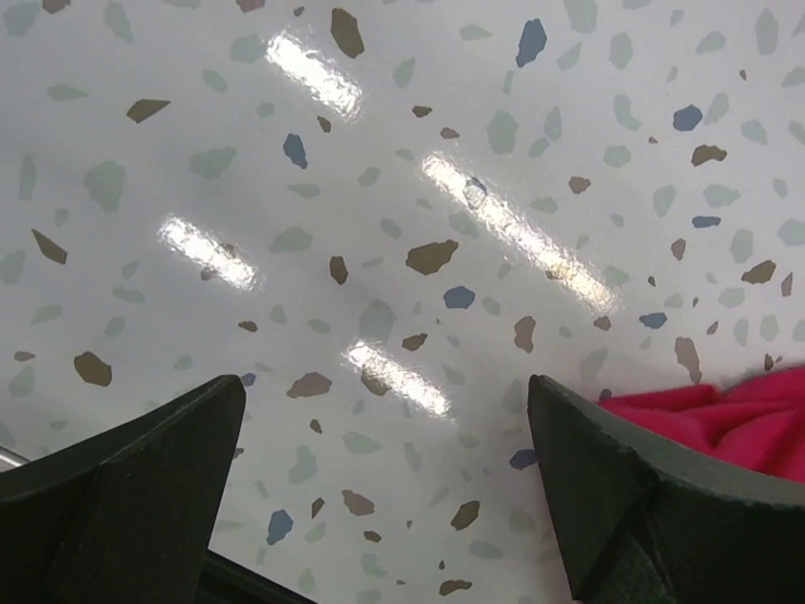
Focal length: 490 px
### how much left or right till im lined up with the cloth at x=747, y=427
20.1 cm to the right

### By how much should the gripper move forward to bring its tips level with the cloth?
5.1 cm

